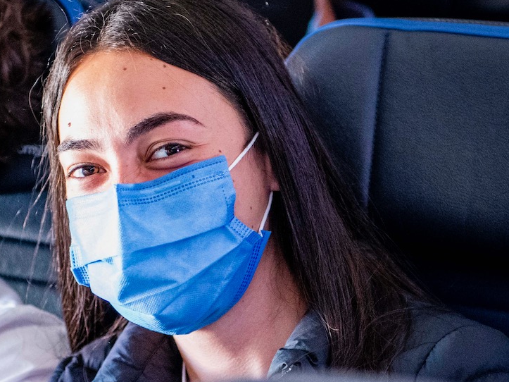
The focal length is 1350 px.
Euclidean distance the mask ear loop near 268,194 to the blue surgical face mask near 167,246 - 7.9 centimeters
